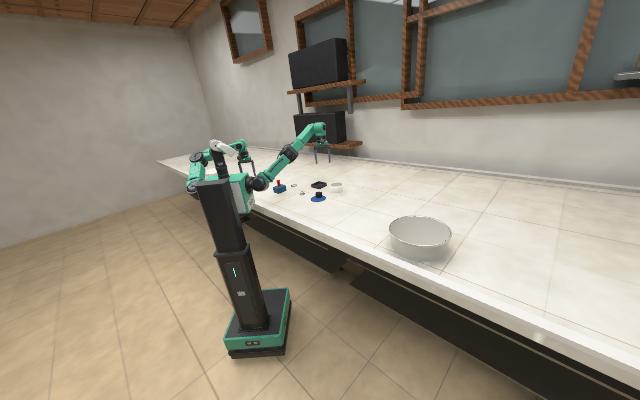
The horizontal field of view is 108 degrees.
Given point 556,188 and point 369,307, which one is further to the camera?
point 369,307

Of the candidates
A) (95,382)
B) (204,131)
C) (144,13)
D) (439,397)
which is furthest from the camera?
(204,131)

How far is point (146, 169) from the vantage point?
4886 millimetres

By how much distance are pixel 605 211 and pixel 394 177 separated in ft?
3.843

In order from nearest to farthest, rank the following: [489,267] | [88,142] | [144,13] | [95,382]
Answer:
[489,267]
[95,382]
[144,13]
[88,142]

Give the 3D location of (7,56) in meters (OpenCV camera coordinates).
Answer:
(-4.590, -2.108, 3.435)

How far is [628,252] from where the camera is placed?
0.916 meters

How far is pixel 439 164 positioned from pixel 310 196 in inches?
50.91

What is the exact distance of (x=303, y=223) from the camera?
4.580 feet

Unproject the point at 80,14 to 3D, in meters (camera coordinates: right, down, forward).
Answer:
(-3.757, -2.910, 3.669)

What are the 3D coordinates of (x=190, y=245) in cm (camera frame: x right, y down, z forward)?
(-176.8, 62.1, 319.2)

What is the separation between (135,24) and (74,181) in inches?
119.85

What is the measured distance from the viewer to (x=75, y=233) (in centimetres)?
398.1

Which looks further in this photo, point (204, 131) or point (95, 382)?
point (204, 131)

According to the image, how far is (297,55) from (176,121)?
3.815 m

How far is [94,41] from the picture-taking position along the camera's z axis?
4.002m

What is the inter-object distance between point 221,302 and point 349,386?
134.3cm

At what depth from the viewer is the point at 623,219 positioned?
1111 mm

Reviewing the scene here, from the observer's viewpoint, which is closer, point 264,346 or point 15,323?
point 264,346

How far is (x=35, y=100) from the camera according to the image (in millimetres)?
3696

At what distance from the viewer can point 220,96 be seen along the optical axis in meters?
4.773

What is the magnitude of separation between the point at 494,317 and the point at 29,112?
20.229ft

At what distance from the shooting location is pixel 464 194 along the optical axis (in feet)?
5.065
